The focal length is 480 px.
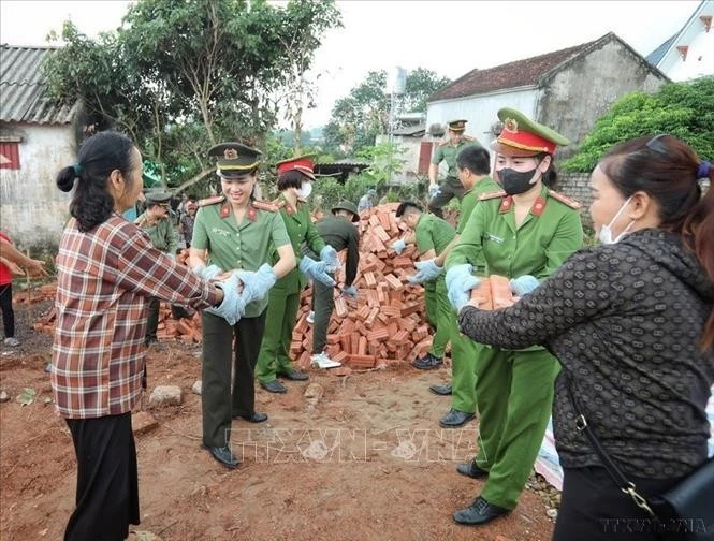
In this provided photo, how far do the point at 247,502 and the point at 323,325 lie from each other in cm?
270

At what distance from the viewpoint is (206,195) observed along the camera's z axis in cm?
1116

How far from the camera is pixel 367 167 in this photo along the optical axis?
22.5 meters

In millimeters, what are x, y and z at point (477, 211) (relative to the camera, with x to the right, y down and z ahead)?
(708, -345, 2822)

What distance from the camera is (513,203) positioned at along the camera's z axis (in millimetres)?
2744

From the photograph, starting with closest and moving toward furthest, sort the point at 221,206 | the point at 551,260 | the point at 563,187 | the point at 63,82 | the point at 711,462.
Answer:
the point at 711,462 < the point at 551,260 < the point at 221,206 < the point at 63,82 < the point at 563,187

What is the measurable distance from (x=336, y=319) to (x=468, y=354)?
255cm

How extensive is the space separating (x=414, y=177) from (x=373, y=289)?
1659 centimetres

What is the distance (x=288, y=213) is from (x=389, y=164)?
49.3ft

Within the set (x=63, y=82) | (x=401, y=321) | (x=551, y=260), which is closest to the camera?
(x=551, y=260)

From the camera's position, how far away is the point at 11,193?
977cm

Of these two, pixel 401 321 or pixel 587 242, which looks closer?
pixel 401 321

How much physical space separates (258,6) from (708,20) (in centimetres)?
1800

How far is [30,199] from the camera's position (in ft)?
32.3

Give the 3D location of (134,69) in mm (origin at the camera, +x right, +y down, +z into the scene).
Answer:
(-4511, -4086, 9727)

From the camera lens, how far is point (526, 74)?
1681cm

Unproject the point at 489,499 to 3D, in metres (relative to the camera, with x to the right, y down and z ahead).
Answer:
(0.73, 1.27, 2.66)

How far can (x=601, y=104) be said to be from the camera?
1642 cm

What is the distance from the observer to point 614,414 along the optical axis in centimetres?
142

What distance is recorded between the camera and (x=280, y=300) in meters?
4.60

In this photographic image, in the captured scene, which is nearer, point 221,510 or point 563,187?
point 221,510

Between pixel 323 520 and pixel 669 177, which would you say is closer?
pixel 669 177

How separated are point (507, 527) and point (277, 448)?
1.68m
